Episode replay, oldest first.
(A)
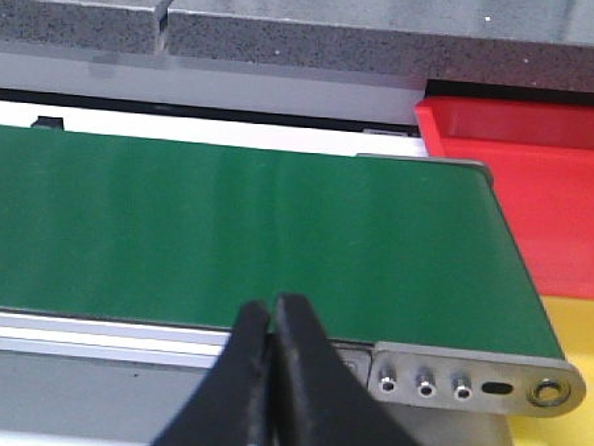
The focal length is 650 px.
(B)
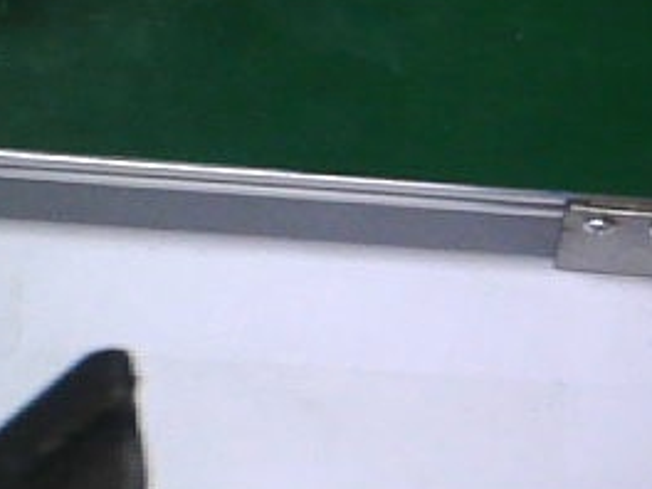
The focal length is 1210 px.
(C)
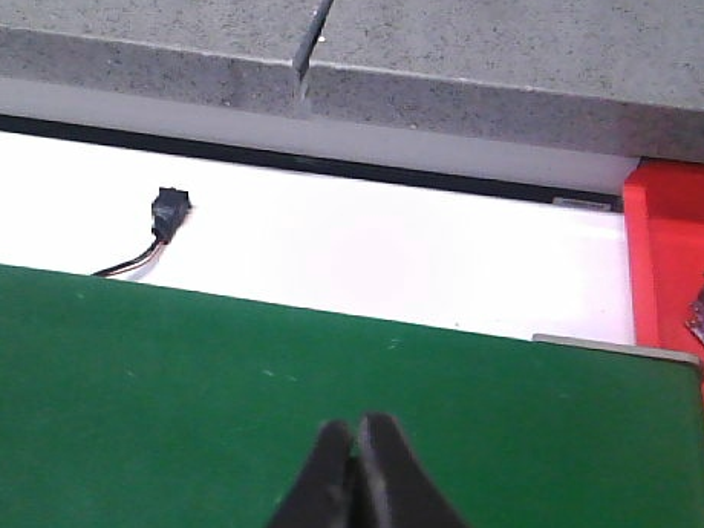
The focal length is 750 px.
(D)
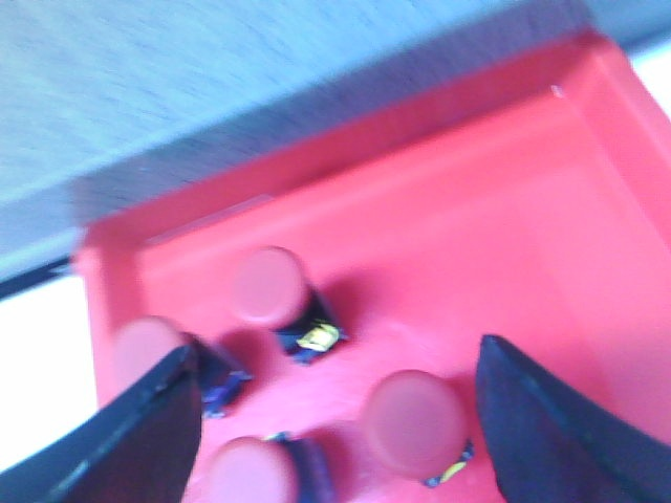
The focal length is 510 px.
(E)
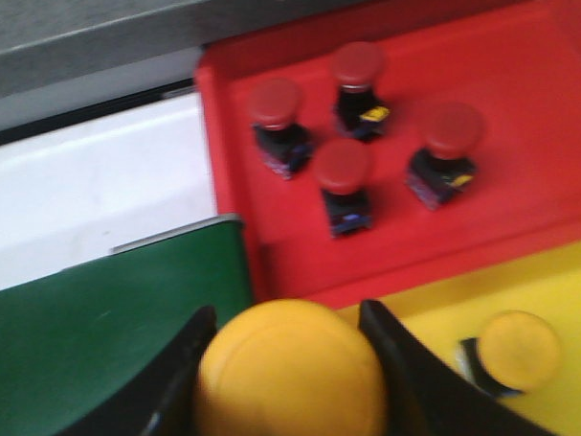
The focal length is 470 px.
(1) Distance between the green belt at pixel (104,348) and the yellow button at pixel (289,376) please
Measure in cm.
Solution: Approximately 21.0 cm
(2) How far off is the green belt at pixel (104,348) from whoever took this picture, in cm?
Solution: Approximately 26.1 cm
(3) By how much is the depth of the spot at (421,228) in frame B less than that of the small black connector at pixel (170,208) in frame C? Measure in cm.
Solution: 17.4 cm
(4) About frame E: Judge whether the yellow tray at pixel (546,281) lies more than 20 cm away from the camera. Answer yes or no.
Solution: Yes
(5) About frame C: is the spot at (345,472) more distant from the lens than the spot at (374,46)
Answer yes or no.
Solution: No
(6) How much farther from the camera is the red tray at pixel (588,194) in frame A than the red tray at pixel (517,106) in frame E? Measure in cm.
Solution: 12.7 cm
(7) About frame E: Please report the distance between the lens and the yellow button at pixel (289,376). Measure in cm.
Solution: Approximately 8.3 cm
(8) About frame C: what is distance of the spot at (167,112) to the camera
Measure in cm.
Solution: Approximately 53.1 cm
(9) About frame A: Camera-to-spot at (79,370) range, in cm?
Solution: Approximately 31.7 cm
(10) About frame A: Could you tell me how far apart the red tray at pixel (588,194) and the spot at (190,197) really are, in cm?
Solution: Approximately 32.2 cm
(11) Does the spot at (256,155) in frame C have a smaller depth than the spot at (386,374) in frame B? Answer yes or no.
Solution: No
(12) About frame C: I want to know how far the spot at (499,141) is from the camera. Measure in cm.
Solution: Approximately 48.0 cm
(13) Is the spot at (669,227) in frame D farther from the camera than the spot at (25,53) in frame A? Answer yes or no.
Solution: No
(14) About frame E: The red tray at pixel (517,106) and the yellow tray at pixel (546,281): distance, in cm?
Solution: Approximately 14.2 cm
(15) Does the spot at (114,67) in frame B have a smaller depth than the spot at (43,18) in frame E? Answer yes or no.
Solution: Yes
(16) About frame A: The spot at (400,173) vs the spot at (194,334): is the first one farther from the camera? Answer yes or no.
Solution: Yes
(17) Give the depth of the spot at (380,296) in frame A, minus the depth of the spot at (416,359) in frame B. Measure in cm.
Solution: -6.6 cm
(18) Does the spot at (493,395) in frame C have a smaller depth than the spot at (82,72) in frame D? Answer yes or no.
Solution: No
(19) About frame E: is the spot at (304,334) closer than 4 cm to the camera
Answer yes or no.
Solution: No
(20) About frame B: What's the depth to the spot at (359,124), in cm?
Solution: Approximately 29.2 cm
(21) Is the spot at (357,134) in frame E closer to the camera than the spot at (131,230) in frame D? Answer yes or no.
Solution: No
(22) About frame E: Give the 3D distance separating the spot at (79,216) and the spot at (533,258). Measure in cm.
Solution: Approximately 34.0 cm
